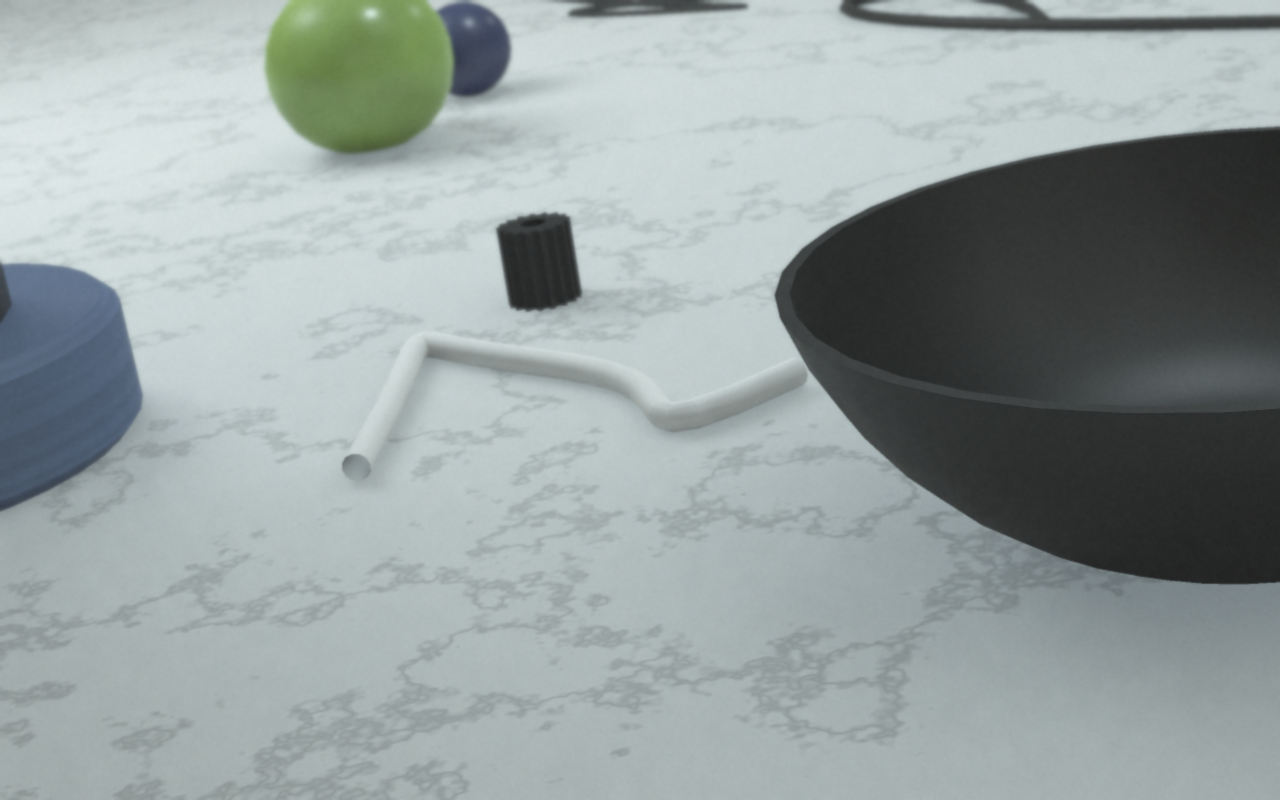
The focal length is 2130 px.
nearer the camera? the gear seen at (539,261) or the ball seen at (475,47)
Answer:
the gear
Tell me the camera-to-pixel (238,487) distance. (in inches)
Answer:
approx. 19.8 inches
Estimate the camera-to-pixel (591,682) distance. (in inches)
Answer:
approx. 15.1 inches
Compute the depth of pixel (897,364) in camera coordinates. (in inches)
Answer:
approx. 17.4 inches
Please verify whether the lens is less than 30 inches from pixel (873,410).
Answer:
yes
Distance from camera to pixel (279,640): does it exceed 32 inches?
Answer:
no
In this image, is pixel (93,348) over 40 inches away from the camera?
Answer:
no
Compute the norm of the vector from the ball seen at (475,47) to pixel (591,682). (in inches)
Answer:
approx. 21.0 inches
